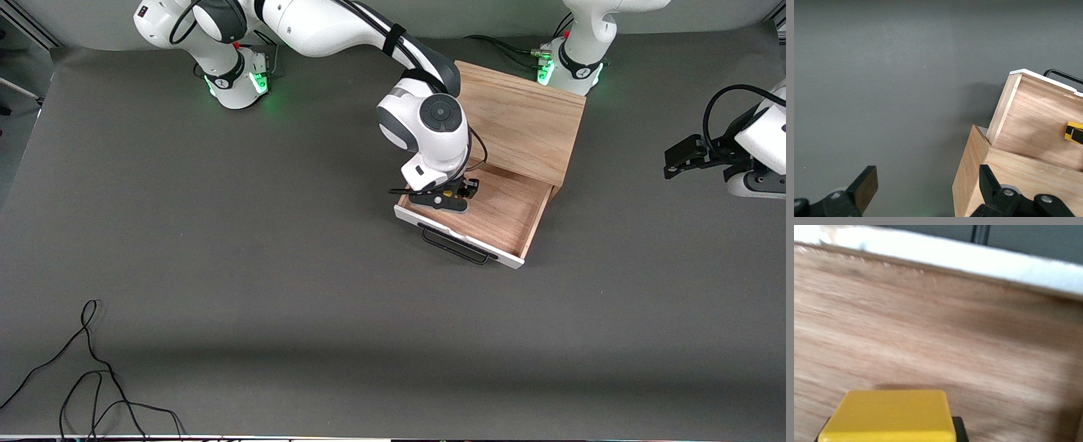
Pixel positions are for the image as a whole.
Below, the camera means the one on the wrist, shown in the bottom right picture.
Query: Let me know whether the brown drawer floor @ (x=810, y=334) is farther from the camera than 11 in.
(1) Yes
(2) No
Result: (2)
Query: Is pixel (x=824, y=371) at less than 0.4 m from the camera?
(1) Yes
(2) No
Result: (1)
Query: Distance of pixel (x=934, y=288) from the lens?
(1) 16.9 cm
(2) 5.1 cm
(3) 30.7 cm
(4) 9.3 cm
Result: (1)
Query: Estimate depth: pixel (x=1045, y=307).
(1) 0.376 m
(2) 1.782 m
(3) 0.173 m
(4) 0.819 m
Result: (3)
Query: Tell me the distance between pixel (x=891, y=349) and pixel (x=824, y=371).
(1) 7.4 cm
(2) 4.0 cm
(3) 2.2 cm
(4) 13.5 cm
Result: (2)
